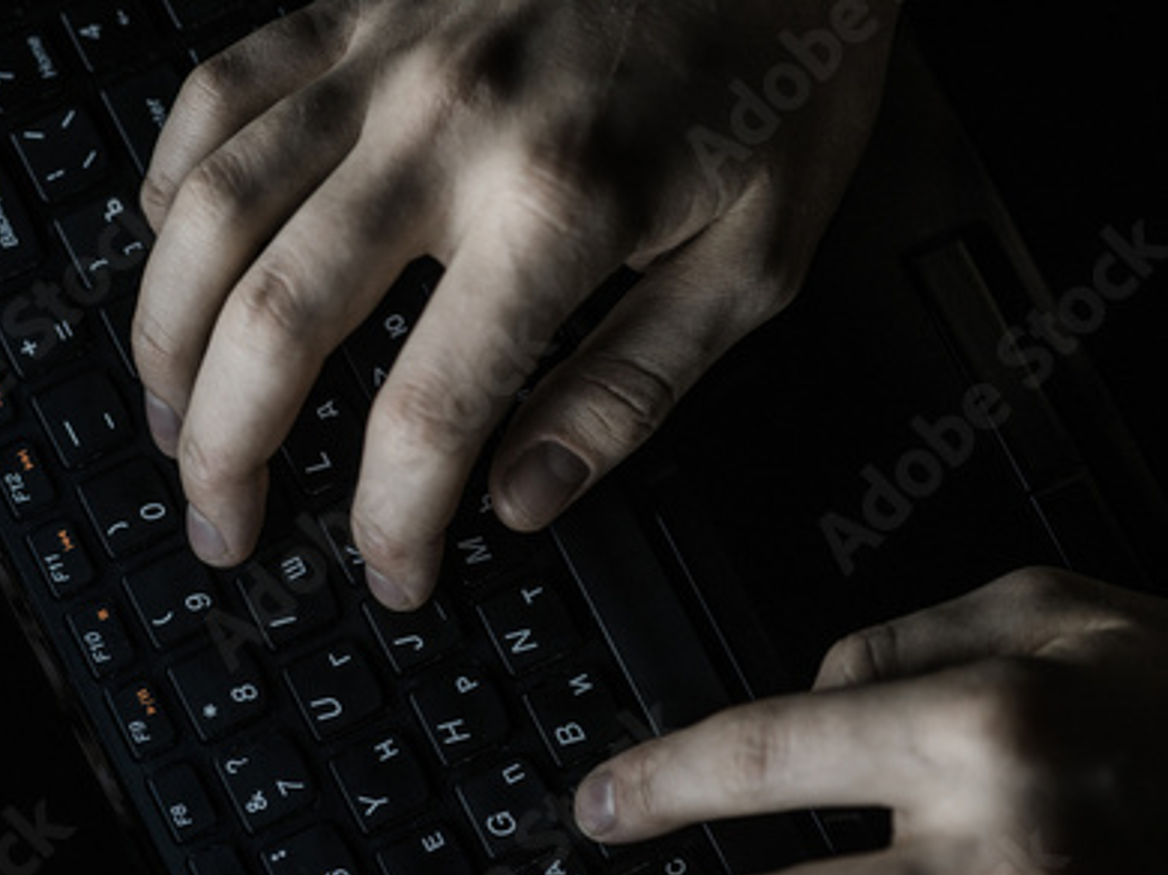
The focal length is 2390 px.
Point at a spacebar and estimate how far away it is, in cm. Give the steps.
Position in the image: (639, 612)
Endpoints: (582, 498), (696, 720)
Apparent size = sqrt((696 - 582)**2 + (720 - 498)**2) = 250 px
Real size ~ 4.6 cm
Distance from the camera = focal length * real size / apparent size = 2390 * 4.6 / 250 = 44.0 cm
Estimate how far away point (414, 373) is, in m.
0.412
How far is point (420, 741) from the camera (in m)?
0.435
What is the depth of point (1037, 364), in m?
0.467
